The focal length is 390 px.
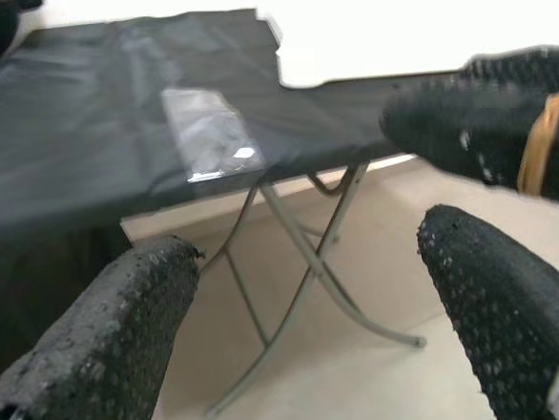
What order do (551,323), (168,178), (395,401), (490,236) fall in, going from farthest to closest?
1. (395,401)
2. (168,178)
3. (490,236)
4. (551,323)

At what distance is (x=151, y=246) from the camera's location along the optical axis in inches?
3.42

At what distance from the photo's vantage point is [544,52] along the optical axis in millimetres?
99

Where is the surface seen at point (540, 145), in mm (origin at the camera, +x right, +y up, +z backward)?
(61, 15, -89)

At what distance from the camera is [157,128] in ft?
1.28

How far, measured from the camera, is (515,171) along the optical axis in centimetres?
9.4

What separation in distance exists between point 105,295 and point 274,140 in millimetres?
314

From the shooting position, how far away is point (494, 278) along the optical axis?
7.2 centimetres

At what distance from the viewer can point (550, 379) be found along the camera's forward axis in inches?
2.34

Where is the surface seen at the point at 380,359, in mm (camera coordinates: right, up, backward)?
(239, -355, -907)

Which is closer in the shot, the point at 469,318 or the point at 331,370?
the point at 469,318

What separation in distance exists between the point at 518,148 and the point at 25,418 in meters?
0.11

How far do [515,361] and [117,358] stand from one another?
6.7cm

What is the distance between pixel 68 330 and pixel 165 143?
12.69 inches

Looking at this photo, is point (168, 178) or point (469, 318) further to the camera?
point (168, 178)

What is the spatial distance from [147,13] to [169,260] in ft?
2.73

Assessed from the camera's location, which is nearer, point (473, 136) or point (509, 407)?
point (509, 407)

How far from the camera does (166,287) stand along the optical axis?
81 millimetres

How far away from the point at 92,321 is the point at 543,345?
0.07 metres

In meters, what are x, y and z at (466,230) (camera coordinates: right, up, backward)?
(0.043, -0.005, -0.087)

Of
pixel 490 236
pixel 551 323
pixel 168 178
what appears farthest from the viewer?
pixel 168 178

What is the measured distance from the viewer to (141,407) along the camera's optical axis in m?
0.07

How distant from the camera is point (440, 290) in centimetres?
8.9
